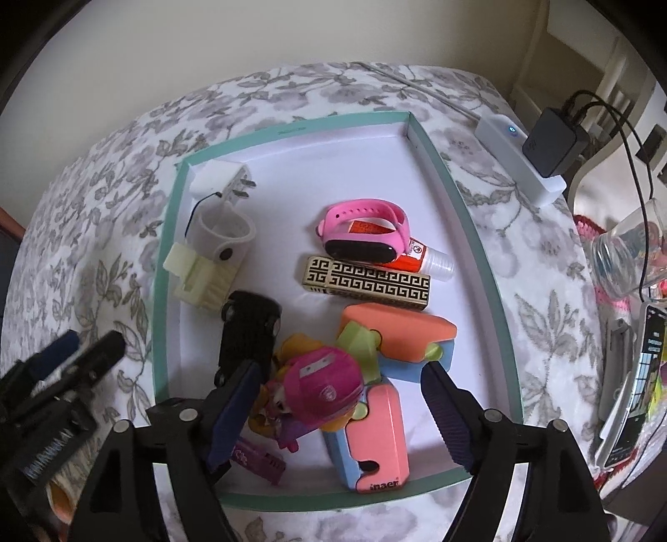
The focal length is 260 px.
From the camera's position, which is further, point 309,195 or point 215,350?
point 309,195

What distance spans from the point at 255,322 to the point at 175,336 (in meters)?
0.087

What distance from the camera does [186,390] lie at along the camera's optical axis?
15.9cm

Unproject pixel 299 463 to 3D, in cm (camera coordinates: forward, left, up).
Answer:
(14.1, 2.5, -11.2)

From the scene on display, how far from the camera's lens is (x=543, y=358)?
149mm

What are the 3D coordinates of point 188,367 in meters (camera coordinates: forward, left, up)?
(0.164, 0.113, -0.055)

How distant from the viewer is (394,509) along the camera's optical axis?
12.7 cm

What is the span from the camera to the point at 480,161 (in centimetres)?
20.9

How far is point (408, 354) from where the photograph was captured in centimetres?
13.8

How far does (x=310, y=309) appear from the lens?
6.75 inches

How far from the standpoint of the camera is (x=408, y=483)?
119 mm

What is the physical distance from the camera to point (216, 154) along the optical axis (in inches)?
8.09

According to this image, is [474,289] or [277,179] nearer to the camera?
[474,289]

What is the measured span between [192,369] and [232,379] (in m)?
0.105

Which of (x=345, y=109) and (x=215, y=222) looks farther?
(x=345, y=109)

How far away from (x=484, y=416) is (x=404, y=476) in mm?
84

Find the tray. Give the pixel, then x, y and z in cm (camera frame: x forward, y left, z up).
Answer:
(480, 250), at (15.1, -9.4, 2.9)

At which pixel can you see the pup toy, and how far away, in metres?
(321, 392), 0.093 metres

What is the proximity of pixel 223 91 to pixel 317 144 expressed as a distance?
25.7 cm
